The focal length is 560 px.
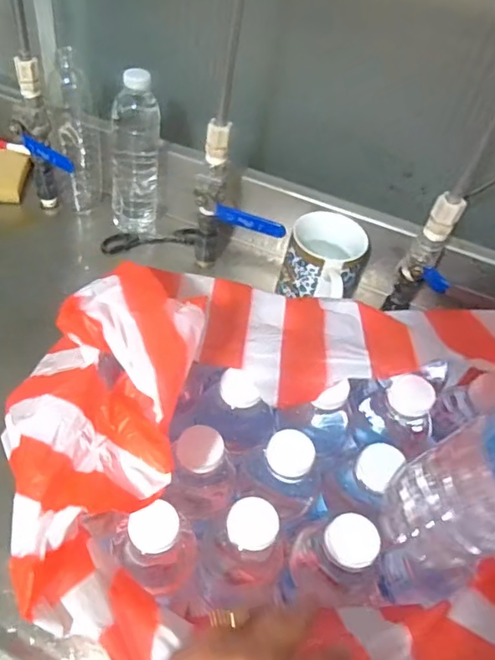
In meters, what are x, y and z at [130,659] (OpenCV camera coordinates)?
(-0.057, 0.160, 0.257)

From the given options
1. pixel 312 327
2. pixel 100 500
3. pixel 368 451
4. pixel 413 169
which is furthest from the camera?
pixel 413 169

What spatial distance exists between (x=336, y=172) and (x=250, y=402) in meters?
0.481

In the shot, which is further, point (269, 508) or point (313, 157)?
point (313, 157)

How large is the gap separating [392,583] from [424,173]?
1.692 feet

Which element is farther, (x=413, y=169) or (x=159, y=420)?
(x=413, y=169)

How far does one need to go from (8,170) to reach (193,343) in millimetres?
611

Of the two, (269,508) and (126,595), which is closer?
(126,595)

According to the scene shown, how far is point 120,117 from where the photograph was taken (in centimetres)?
67.0

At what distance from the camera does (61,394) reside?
0.993 ft

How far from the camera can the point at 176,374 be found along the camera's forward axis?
316 mm

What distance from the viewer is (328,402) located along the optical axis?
41.4 cm

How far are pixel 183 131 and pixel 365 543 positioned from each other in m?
0.658

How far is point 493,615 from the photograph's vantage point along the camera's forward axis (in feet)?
0.938

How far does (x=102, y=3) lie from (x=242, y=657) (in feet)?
2.650

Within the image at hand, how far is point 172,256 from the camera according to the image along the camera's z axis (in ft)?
2.667

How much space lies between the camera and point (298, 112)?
2.542ft

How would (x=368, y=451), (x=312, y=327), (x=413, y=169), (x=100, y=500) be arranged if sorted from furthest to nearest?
(x=413, y=169), (x=312, y=327), (x=368, y=451), (x=100, y=500)

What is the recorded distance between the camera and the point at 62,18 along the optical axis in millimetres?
764

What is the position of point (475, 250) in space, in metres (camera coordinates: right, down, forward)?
(0.260, -0.089, 0.701)

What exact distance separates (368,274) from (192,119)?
0.334 m

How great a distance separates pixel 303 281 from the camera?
688mm

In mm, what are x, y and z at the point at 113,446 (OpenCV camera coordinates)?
(-77, 67, 310)
